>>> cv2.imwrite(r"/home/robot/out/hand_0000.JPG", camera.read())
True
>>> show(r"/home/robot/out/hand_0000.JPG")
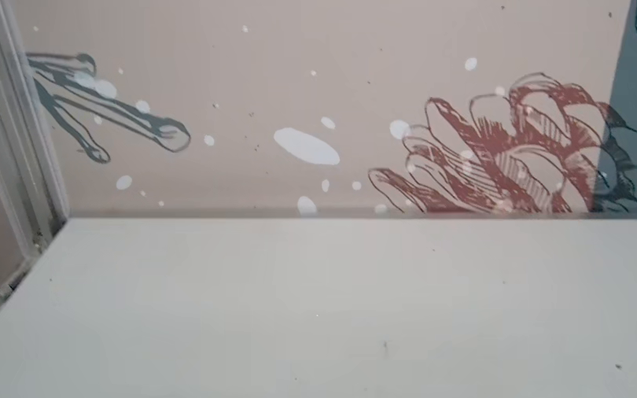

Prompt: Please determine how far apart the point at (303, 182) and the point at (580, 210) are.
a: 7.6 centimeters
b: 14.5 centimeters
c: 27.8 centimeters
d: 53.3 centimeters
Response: c

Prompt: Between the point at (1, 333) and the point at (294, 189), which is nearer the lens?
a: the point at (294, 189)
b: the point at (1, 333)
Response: b

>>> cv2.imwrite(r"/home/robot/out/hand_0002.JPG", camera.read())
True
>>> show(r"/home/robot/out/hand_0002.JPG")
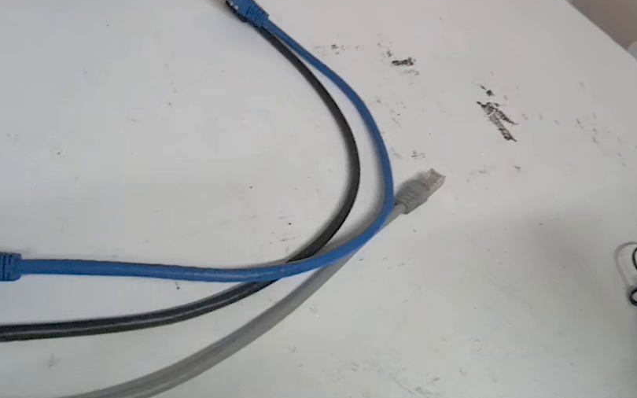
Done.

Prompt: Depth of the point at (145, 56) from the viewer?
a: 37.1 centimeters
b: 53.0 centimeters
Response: a

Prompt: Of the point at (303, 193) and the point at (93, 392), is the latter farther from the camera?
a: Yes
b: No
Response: b

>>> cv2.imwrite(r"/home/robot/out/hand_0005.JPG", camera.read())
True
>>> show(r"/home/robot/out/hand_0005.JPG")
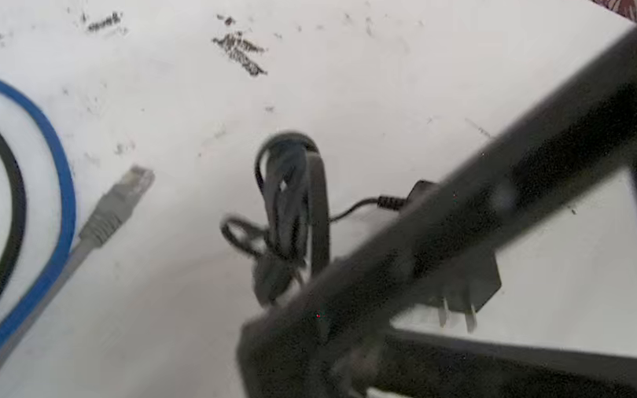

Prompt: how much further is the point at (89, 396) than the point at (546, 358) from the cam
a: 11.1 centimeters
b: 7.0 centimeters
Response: a

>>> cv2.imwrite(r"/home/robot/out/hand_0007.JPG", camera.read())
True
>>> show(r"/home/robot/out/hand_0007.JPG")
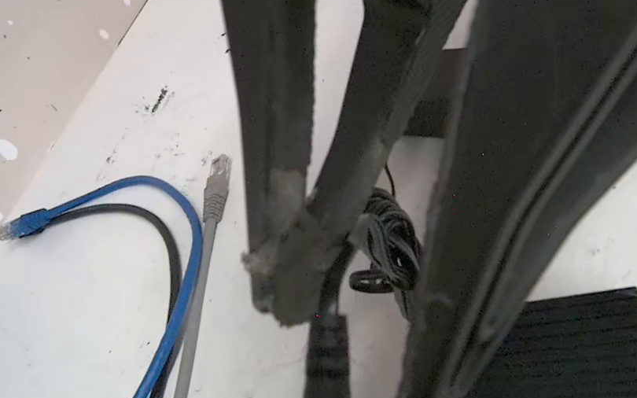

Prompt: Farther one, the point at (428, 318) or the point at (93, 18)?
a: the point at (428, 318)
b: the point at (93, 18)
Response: b

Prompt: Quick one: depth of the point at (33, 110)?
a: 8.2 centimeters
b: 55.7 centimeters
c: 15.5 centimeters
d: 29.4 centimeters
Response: b

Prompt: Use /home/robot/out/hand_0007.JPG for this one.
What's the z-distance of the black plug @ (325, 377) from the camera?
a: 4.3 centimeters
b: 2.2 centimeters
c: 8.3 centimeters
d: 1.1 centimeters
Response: c

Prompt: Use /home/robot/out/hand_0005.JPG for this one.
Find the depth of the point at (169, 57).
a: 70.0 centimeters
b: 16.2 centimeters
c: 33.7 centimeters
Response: c

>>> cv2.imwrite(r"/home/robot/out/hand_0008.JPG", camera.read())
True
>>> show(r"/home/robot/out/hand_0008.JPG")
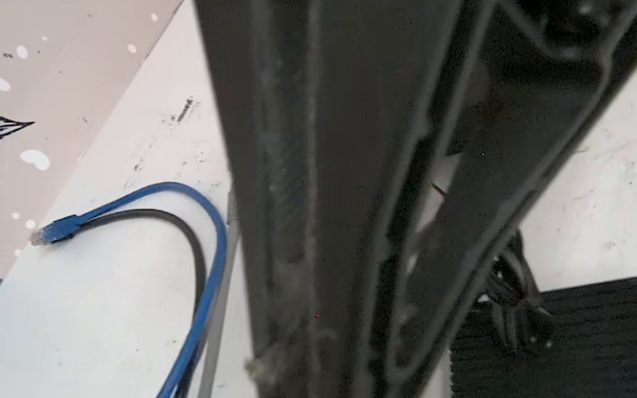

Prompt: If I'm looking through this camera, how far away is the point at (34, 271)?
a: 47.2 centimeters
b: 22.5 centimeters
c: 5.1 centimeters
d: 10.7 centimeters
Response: a

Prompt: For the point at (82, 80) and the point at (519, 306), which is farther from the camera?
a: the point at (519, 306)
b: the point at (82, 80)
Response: b

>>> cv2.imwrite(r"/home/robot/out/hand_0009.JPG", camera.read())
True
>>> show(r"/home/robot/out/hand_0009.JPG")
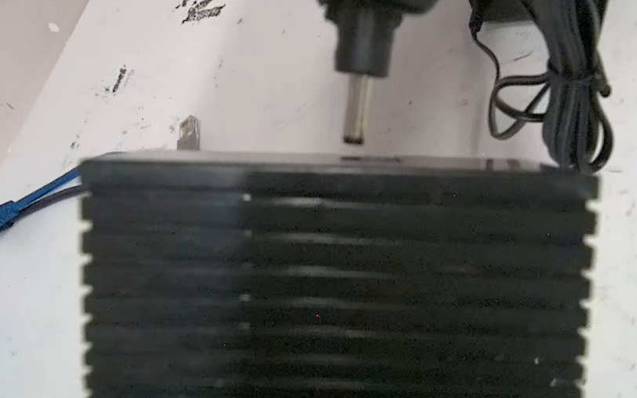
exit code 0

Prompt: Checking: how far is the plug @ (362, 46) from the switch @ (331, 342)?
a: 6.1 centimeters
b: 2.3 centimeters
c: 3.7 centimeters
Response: c

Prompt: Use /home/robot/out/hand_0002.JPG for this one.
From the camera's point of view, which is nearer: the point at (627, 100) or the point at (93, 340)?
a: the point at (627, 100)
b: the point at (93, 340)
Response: b

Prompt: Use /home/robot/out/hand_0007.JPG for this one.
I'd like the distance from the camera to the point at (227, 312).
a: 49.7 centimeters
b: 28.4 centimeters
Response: b

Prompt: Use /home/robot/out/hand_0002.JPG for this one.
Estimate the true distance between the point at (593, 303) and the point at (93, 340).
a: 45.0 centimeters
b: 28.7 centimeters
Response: b

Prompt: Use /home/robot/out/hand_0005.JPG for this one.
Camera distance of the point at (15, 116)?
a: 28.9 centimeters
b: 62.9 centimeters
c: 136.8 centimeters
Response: a

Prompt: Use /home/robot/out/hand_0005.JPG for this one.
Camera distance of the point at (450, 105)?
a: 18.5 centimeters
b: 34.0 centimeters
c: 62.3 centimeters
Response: b

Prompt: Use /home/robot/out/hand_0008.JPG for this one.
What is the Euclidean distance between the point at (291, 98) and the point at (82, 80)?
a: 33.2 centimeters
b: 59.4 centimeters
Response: b

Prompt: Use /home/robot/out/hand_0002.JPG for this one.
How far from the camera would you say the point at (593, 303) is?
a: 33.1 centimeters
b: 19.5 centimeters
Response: a

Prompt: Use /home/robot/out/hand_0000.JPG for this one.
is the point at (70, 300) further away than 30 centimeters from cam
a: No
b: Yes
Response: b

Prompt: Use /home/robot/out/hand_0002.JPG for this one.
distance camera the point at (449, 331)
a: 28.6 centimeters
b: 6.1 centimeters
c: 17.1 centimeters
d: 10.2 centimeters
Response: a

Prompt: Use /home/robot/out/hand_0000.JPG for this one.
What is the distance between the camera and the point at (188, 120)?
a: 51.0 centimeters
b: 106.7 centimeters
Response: a

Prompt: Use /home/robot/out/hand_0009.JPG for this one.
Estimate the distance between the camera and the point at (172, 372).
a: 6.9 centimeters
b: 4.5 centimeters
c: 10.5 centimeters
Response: a

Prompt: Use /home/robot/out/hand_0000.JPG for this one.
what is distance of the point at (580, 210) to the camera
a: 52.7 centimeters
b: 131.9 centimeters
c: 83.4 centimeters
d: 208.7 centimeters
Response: a

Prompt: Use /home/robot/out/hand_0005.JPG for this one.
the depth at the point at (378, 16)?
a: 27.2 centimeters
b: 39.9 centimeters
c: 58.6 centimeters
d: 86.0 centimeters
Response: b

